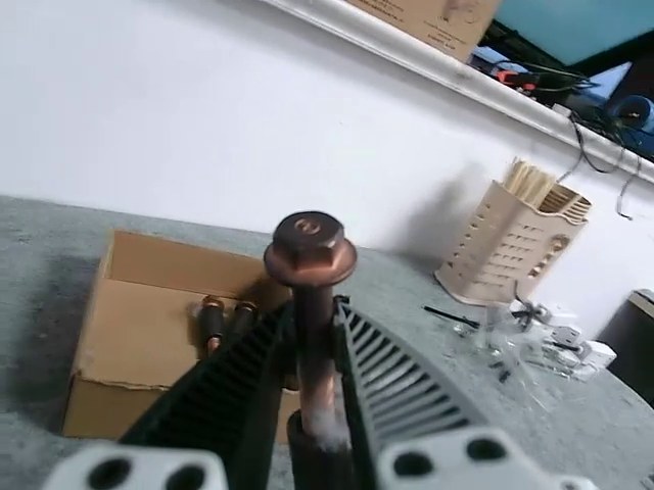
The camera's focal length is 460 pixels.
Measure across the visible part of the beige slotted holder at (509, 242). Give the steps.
True span ~ 12.5 cm
Edges: (471, 217), (550, 268)
Span in the image = sqrt((550 - 471)**2 + (268 - 217)**2) = 94 px
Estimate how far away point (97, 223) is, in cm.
42.7
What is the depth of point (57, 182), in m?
0.44
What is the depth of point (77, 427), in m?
0.24
